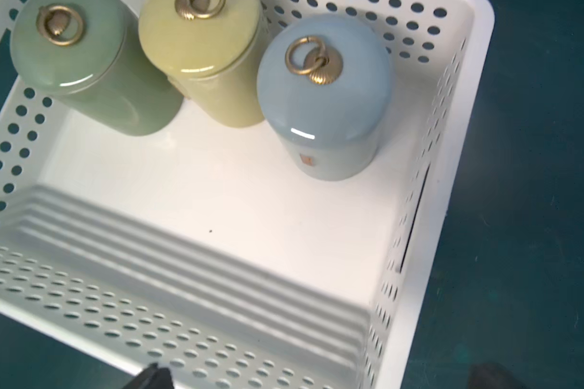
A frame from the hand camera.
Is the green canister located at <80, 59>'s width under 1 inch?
nope

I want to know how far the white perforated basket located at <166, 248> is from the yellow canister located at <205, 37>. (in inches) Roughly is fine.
6 inches

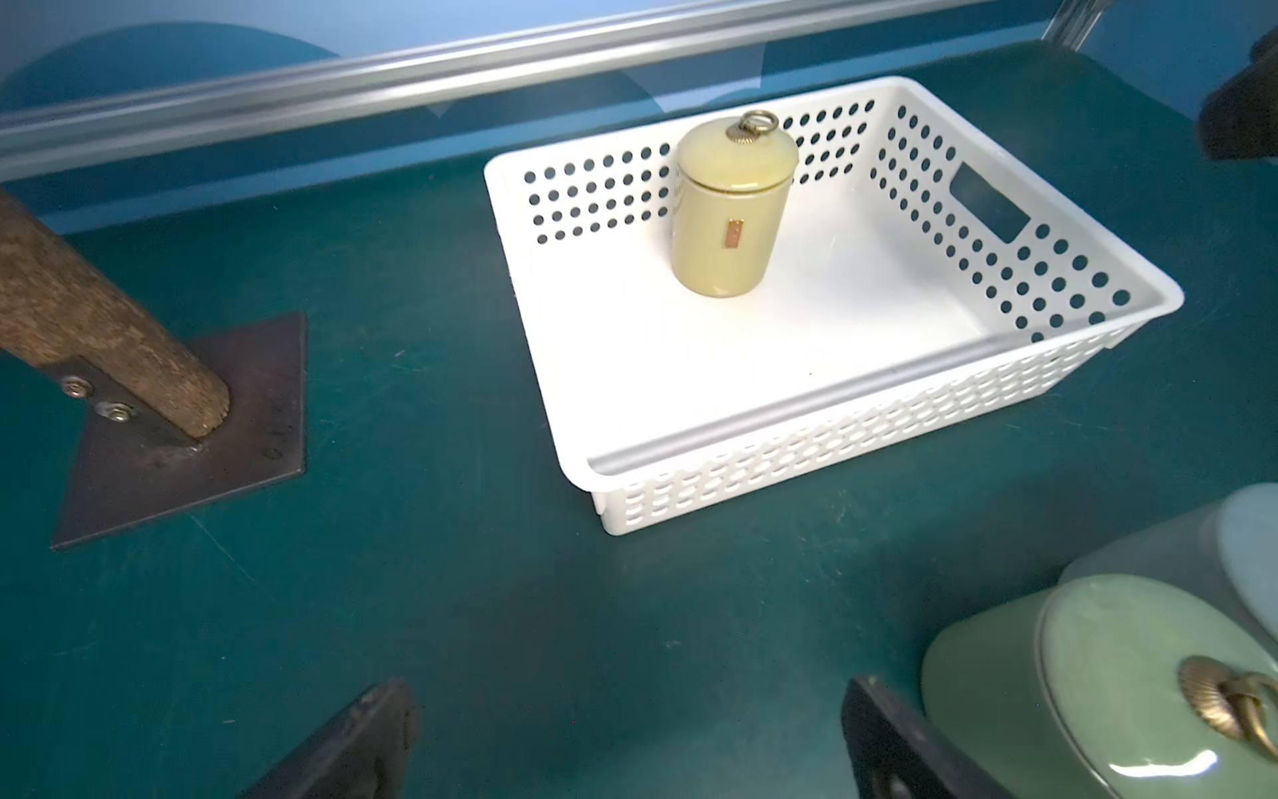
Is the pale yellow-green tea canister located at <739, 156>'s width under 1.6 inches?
nope

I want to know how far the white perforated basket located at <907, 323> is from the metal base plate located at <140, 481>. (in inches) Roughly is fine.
20 inches

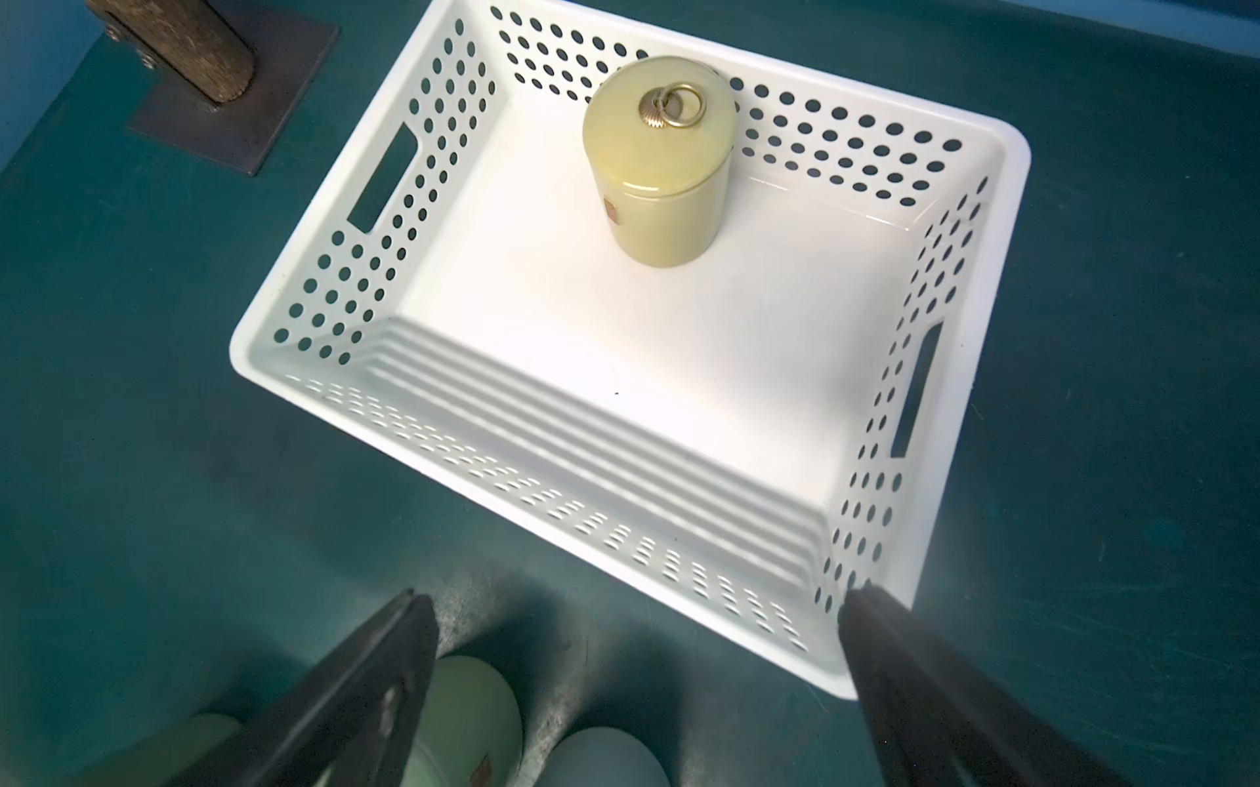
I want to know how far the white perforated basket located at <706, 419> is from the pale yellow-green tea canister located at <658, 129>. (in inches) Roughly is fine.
6 inches

